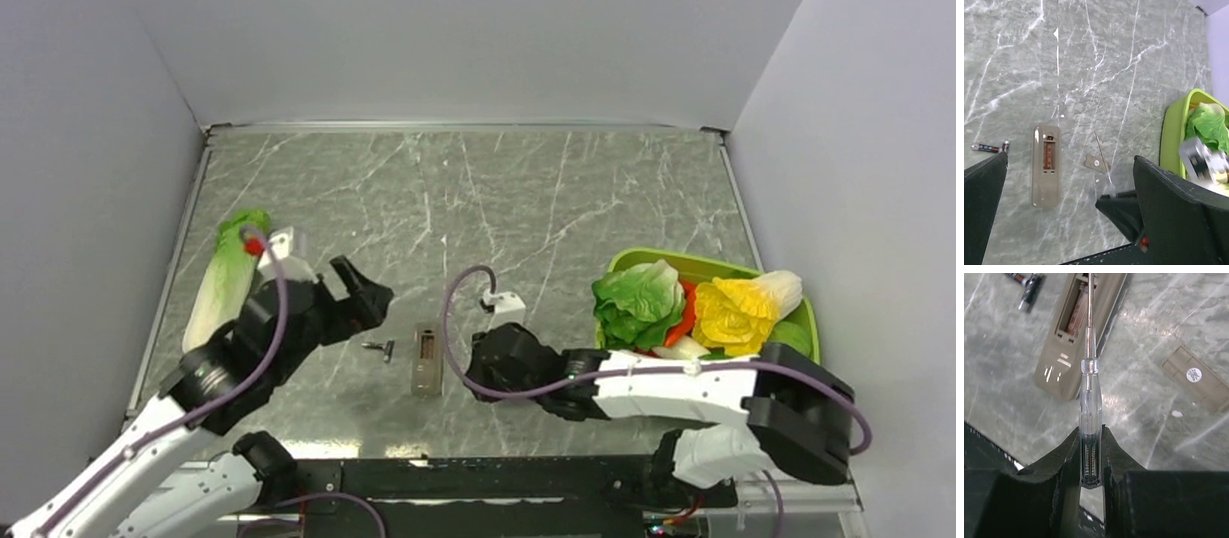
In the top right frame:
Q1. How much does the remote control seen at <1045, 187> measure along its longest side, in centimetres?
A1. around 13.2 centimetres

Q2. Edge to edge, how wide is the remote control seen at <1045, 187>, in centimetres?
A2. around 4.6 centimetres

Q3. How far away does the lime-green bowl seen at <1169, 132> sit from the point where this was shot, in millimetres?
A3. around 513 millimetres

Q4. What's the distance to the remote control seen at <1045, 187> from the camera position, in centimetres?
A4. around 34.1 centimetres

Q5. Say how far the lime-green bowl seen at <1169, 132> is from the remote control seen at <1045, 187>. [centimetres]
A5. around 33.1 centimetres

